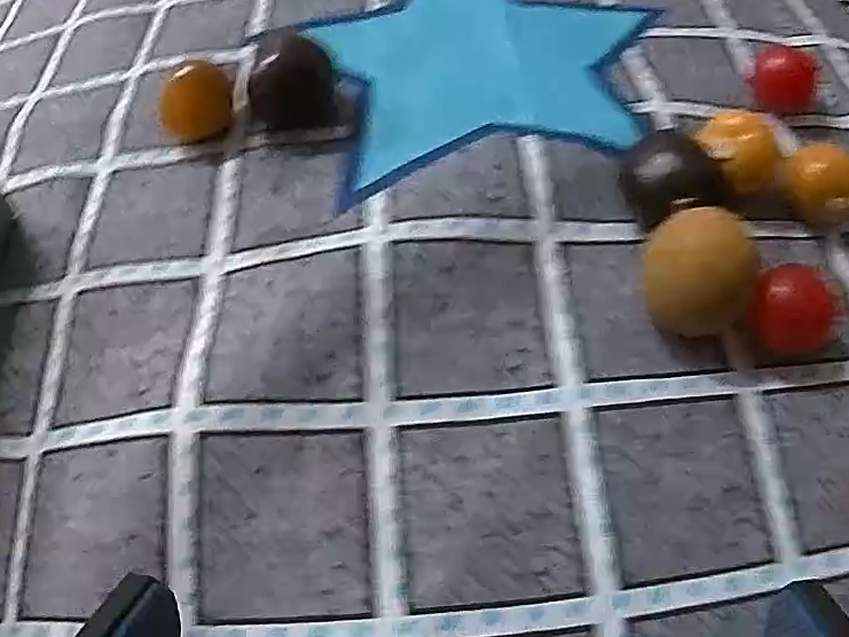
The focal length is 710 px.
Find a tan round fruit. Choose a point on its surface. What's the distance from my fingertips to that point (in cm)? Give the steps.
Where the fingertips would meet: pixel (468, 563), depth ≈ 13.1 cm
Tan round fruit: pixel (700, 254), depth ≈ 13.5 cm
Ahead = object depth - fingertip depth = 13.5 - 13.1 = 0.4 cm
Right of the fingertips ≈ 4.7 cm
Down from the fingertips ≈ -6.0 cm
Total distance = sqrt(ahead^2 + right^2 + down^2) = sqrt(0.4^2 + 4.7^2 + (-6.0)^2) = 7.6 cm
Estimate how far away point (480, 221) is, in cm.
16.4
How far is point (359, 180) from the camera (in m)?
0.170
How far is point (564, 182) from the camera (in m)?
0.171
